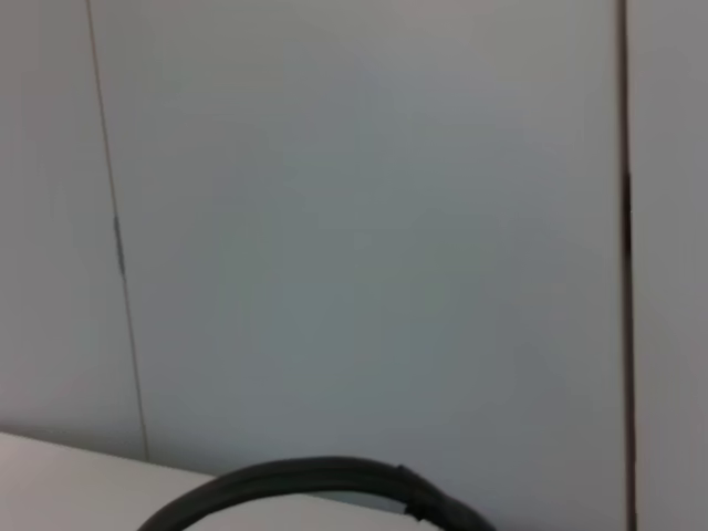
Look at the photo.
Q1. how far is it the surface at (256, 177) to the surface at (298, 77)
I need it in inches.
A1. 3.0

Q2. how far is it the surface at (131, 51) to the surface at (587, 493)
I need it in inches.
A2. 17.1

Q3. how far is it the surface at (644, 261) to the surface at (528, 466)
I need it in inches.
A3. 5.8

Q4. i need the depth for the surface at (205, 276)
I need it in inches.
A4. 20.0

